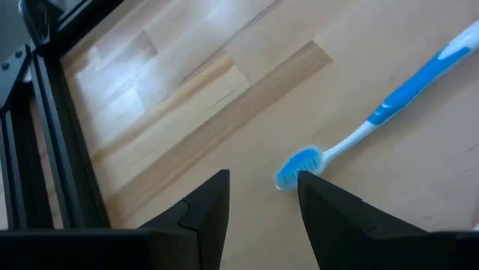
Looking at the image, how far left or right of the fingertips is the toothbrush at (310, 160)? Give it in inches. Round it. 1 in to the right
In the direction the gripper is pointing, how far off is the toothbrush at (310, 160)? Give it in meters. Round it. 0.03 m
